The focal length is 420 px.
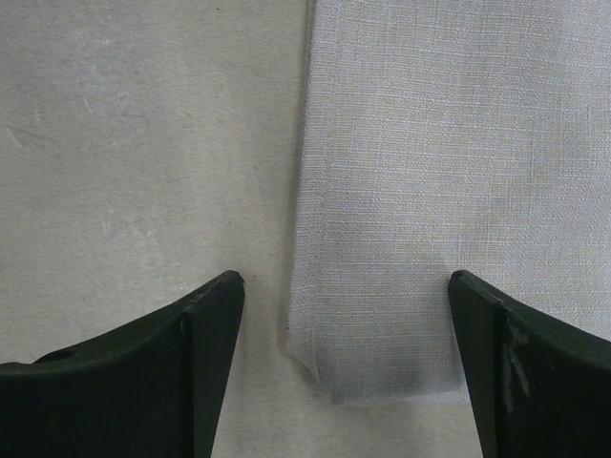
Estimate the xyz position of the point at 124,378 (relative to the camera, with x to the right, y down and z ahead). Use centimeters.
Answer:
(-3.1, 2.6, 7.5)

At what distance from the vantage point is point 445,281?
6.22 inches

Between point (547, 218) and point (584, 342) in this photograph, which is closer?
point (584, 342)

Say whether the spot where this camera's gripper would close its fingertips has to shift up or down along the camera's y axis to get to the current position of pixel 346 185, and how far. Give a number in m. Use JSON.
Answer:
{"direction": "up", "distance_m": 0.034}

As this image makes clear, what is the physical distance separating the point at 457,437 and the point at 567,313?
0.227 ft

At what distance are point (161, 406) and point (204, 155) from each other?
90mm

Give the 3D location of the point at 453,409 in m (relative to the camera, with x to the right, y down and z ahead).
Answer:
(0.062, 0.075, 0.165)

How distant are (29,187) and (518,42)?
0.184 metres

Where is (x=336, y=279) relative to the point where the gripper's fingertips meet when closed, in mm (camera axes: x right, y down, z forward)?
(-3, 1, 8)

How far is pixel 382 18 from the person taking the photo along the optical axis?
0.484 feet

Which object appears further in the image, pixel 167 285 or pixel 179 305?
pixel 167 285

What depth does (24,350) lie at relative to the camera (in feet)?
0.525

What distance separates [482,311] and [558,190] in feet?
0.253

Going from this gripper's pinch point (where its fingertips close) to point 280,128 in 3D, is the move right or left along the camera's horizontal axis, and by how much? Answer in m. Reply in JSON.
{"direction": "left", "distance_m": 0.024}

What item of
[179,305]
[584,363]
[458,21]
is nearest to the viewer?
[584,363]

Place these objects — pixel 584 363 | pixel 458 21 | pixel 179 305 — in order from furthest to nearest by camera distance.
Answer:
pixel 458 21 → pixel 179 305 → pixel 584 363

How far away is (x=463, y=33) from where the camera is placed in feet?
0.485

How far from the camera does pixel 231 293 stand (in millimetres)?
136

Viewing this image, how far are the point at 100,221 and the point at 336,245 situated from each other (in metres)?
0.084

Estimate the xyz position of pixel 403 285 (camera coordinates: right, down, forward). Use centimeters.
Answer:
(3.8, 2.2, 15.8)

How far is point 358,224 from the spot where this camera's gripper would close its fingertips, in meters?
0.021

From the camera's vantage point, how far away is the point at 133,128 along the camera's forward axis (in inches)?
5.96

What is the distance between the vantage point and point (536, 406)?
7.8 centimetres

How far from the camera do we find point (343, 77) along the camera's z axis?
0.490 feet

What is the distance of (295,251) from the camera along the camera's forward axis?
6.14 inches

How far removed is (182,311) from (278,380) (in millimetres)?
71

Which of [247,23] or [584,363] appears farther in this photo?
[247,23]
